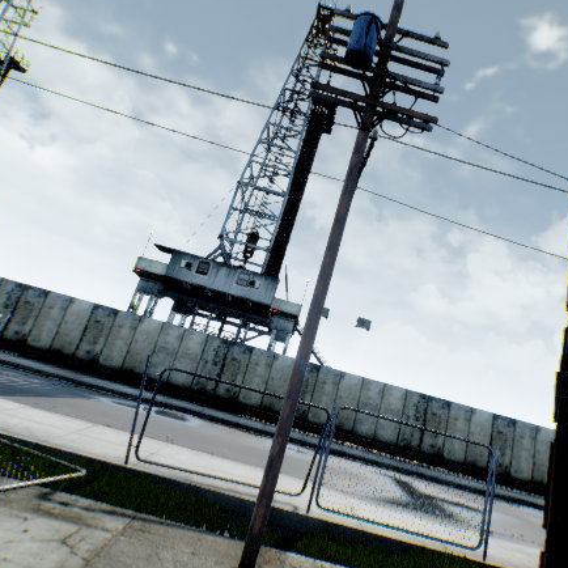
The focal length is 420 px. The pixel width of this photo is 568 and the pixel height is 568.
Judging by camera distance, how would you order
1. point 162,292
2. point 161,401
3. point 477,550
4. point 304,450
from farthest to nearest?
1. point 162,292
2. point 161,401
3. point 304,450
4. point 477,550

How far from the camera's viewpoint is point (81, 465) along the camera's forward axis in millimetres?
8402

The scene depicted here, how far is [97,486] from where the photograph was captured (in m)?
7.45

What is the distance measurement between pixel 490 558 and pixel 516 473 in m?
15.5

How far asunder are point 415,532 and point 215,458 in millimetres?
5248

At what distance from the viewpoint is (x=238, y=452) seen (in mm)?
14101

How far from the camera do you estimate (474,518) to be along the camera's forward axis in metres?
13.2

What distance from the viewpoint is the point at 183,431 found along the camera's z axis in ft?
49.9

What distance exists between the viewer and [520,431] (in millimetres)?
21969

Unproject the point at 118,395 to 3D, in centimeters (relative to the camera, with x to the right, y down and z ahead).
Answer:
(-701, 475, 1928)

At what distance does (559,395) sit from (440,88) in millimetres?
6161

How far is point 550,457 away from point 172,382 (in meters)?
21.2

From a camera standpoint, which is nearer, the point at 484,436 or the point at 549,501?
the point at 549,501

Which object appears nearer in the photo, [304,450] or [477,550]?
[477,550]

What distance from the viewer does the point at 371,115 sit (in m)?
7.12

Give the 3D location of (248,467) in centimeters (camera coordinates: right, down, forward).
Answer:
(-86, 473, 1138)

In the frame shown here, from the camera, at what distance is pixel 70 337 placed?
22885 millimetres

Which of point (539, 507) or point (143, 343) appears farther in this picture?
point (143, 343)

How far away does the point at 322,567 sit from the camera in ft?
21.1

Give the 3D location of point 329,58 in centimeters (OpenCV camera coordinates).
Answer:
(84, -410, 728)

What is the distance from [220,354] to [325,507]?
14503 millimetres

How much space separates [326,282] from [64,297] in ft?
67.8

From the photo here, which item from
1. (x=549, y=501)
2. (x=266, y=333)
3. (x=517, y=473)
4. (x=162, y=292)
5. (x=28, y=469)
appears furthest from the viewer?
(x=266, y=333)
